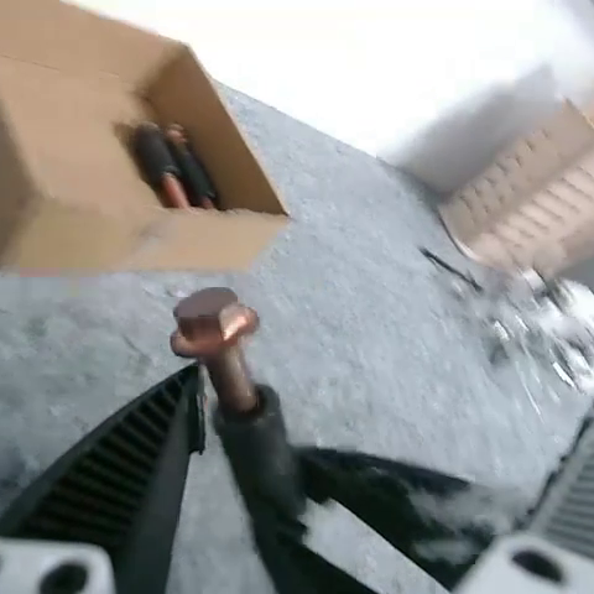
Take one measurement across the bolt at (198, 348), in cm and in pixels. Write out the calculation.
Physical size: about 1.5 cm
Edge pixels: (172, 348), (241, 349)
Apparent size = sqrt((241 - 172)^2 + (349 - 348)^2) = 69 px
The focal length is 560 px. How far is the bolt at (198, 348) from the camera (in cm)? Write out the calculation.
Depth = focal length * physical size / apparent size = 560 * 1.5 / 69 = 12.2 cm
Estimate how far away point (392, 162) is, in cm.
61.1
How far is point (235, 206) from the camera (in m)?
0.338
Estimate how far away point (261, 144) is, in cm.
45.5
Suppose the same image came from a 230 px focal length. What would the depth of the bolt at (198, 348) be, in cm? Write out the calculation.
Depth = focal length * physical size / apparent size = 230 * 1.5 / 69 = 5.0 cm
